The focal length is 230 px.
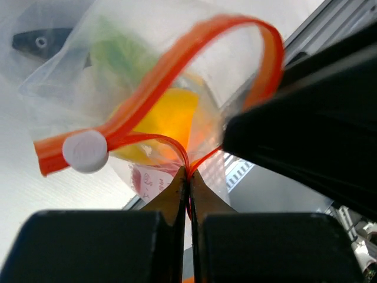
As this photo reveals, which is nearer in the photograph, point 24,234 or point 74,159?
point 24,234

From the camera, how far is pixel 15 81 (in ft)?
0.831

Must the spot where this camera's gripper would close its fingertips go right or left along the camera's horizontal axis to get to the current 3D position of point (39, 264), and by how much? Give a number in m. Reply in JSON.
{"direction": "left", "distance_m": 0.018}

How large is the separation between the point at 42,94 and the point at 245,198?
1.348 feet

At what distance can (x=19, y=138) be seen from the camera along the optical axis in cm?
27.2

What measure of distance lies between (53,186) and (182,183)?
268 mm

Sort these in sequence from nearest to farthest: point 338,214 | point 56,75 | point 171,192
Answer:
point 171,192, point 56,75, point 338,214

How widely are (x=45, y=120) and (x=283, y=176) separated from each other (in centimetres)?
48.0

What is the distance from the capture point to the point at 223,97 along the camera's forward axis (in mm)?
389

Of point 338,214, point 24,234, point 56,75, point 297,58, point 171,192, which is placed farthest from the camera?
point 338,214

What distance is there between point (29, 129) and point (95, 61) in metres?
0.115

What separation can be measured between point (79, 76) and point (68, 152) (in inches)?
8.56

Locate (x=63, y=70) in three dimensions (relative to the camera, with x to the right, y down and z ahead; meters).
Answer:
(-0.153, -0.084, 0.282)

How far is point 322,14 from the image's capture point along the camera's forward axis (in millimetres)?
430

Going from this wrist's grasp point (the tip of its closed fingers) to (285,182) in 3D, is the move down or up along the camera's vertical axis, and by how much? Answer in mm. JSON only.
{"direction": "down", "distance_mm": 84}

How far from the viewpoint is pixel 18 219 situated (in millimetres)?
300

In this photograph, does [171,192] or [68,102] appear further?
[68,102]

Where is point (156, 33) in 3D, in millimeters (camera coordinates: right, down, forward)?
(-42, -139, 303)

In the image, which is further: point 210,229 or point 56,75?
point 56,75

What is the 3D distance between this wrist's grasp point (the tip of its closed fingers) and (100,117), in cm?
20.1

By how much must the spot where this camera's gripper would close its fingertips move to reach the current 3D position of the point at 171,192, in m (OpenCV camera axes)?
(-0.006, 0.005, -0.049)

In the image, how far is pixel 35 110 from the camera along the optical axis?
0.280 metres

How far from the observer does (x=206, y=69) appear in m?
0.362

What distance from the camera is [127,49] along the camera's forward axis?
301 mm

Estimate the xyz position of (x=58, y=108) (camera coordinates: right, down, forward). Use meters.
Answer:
(-0.165, -0.038, 0.292)

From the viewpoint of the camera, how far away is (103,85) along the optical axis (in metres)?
0.305

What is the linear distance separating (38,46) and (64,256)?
0.955 feet
